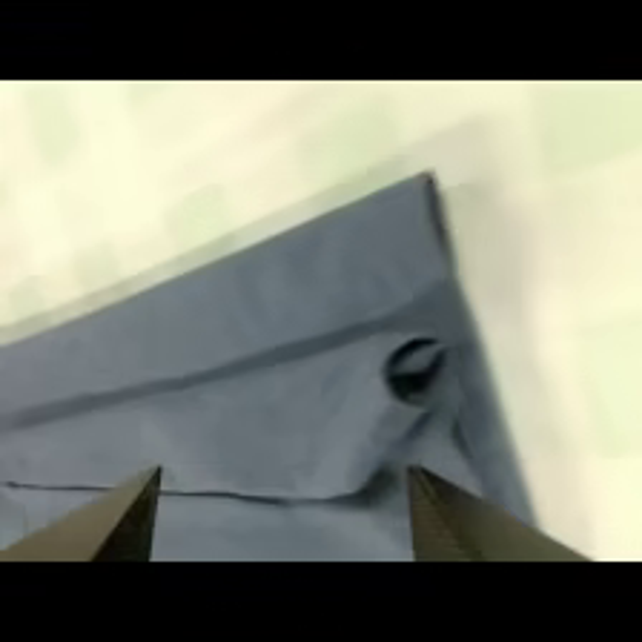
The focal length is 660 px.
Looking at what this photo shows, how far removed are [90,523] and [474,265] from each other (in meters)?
0.13

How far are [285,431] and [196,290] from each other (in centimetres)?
7.2

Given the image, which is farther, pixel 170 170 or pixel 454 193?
pixel 170 170

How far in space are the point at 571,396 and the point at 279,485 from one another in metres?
0.14

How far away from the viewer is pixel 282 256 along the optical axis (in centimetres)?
24.8

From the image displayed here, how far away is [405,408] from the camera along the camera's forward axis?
0.758 ft

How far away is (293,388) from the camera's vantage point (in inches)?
10.54

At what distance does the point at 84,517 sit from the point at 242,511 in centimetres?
16.6

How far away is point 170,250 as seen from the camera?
0.29 meters

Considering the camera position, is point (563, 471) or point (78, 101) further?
point (78, 101)

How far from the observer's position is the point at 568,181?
0.582ft

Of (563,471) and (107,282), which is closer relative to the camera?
(563,471)

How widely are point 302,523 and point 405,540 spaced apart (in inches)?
2.08

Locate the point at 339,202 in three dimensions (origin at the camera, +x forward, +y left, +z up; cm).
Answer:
(22.7, -2.1, 5.4)

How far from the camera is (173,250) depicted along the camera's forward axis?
28.9 cm

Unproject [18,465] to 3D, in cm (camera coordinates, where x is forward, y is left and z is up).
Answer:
(43.3, 17.1, -7.1)

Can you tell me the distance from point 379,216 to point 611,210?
7.1cm

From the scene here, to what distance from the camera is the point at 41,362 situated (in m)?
0.38

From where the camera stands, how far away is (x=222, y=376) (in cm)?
29.4

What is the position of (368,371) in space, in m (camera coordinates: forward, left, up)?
(0.238, -0.032, -0.005)

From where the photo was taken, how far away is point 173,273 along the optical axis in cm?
29.5
